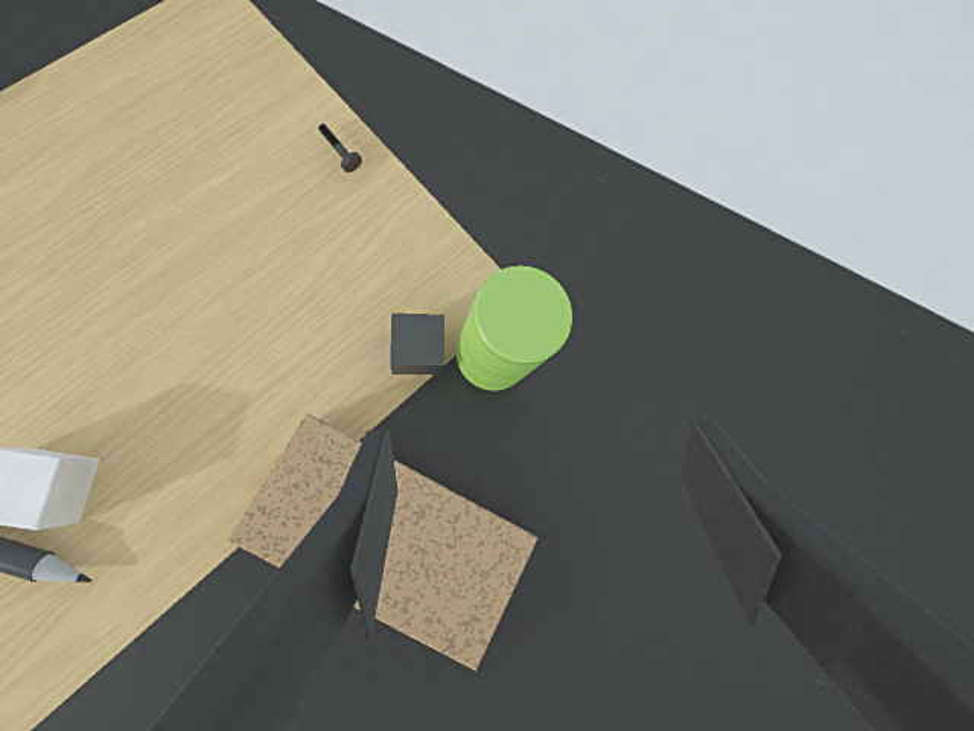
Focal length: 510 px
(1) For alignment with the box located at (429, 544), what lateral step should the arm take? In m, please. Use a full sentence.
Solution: The sideways correction needed to align the end effector with the box located at (429, 544) is 0.04 m left.
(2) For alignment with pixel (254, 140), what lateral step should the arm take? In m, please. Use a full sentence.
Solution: The sideways correction needed to align the end effector with pixel (254, 140) is 0.13 m left.
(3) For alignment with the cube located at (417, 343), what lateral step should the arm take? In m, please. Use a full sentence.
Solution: The sideways correction needed to align the end effector with the cube located at (417, 343) is 0.04 m left.
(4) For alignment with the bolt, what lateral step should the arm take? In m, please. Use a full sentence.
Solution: The sideways correction needed to align the end effector with the bolt is 0.08 m left.
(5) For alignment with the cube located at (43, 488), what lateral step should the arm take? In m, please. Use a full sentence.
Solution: The sideways correction needed to align the end effector with the cube located at (43, 488) is 0.19 m left.
